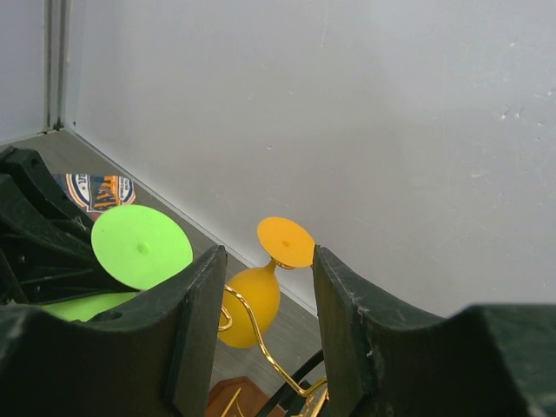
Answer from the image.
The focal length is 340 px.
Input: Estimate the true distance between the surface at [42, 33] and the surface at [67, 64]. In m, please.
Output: 0.066 metres
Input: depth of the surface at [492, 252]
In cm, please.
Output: 49.7 centimetres
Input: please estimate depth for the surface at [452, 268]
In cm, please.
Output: 53.4 centimetres
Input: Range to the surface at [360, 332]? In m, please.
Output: 0.068 metres
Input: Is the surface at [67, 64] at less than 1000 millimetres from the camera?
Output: Yes
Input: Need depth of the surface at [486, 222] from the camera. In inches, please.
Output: 19.1 inches
